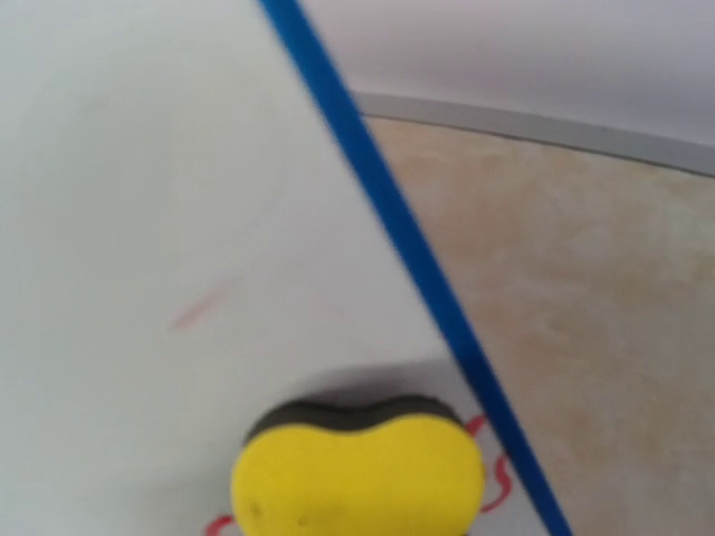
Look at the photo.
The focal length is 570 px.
Quick one: depth of the surface at x=680, y=22, in inches?
roughly 9.1 inches

I'd like to know which is nearer the camera: the surface at x=470, y=240 or the surface at x=531, y=74.
the surface at x=470, y=240

The surface at x=304, y=455: less than 5 inches from camera?
yes

The surface at x=641, y=342 or the surface at x=470, y=61, farther from camera?
the surface at x=470, y=61

how far away is the surface at x=531, y=74 from the surface at x=618, y=440
Give it in inches.
roughly 7.9 inches

Give the depth of the surface at x=618, y=440 relative to the camera. Give it in inches.
roughly 7.6 inches

Can you measure the surface at x=304, y=455 to the surface at x=470, y=240, in inches?
roughly 7.7 inches

Measure the surface at x=470, y=61 to the surface at x=680, y=22, straight line. Give it in inches.
roughly 4.6 inches

